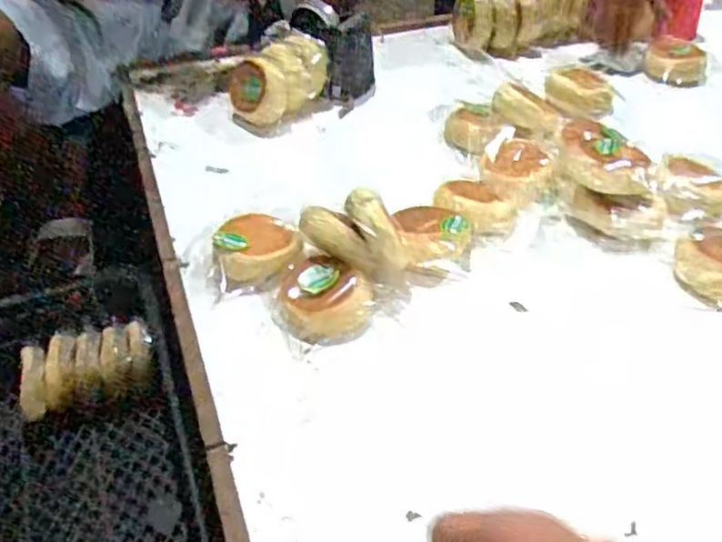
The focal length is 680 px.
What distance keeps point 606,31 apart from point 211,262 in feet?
2.43

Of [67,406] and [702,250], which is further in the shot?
[67,406]

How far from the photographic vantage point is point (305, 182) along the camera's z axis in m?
0.84

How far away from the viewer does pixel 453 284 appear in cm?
71.5

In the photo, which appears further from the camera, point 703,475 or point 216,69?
point 216,69

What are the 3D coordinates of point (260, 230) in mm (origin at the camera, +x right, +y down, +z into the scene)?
(-103, -42, 704)

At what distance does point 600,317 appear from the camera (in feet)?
2.21

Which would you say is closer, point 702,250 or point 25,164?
point 702,250

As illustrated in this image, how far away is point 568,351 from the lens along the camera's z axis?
65.3cm

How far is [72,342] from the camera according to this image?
91.0cm

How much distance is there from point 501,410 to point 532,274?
0.558ft

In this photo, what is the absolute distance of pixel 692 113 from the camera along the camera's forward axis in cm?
100.5

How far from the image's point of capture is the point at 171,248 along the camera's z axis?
2.423ft

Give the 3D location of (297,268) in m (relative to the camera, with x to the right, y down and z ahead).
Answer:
(-0.064, -0.002, 0.692)

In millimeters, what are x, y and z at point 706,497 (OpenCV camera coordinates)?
(277, 182, 550)

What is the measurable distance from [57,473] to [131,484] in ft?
0.29

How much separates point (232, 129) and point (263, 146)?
0.06 m

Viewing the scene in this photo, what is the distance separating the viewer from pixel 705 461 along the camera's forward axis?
1.884 feet

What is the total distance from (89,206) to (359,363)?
24.43 inches

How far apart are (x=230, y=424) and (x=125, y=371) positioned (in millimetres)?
383

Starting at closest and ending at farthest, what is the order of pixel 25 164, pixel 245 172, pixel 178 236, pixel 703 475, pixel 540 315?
pixel 703 475, pixel 540 315, pixel 178 236, pixel 245 172, pixel 25 164

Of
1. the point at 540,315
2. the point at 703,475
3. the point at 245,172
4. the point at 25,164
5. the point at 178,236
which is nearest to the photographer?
the point at 703,475

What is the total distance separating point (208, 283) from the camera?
68.8 centimetres
